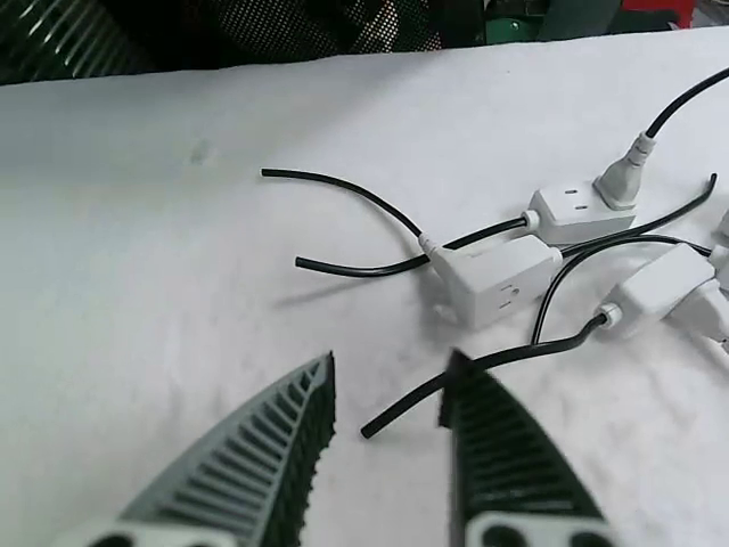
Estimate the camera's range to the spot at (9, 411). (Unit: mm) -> Roughly 247 mm from the viewpoint.
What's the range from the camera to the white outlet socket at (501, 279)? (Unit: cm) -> I'd estimate 23.0 cm.
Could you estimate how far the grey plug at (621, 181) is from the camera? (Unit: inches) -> 10.0 in, roughly.
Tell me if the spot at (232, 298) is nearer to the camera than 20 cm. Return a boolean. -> false
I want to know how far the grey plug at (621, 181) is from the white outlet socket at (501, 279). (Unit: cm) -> 8.5 cm
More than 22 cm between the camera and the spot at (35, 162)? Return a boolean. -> true
